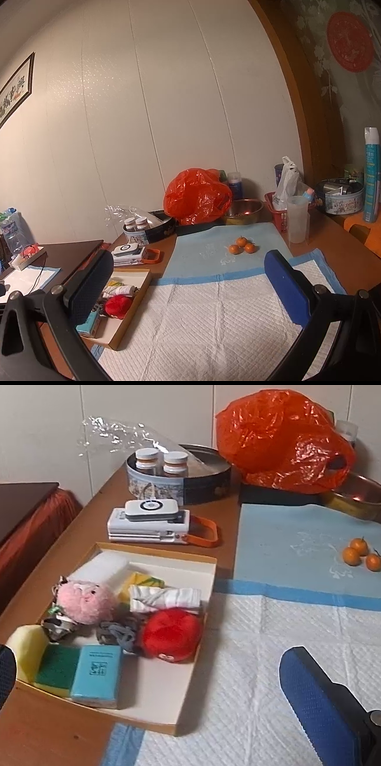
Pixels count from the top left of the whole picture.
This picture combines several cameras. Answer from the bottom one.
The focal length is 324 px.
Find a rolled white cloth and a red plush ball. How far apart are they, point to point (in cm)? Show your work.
Rolled white cloth: at (164, 599), depth ≈ 40.6 cm
Red plush ball: at (171, 636), depth ≈ 36.2 cm
Gap in the image plane ≈ 3.8 cm
Depth gap = 40.6 − 36.2 = 4.4 cm
Distance = √(gap in the image plane² + depth gap²) = √(3.8² + 4.4²) = 5.8 cm
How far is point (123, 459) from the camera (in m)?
0.974
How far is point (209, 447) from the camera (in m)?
0.847
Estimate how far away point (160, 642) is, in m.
0.361
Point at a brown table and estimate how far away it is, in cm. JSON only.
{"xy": [26, 765], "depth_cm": 27.9}
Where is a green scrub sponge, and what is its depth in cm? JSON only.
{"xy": [60, 677], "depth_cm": 34.0}
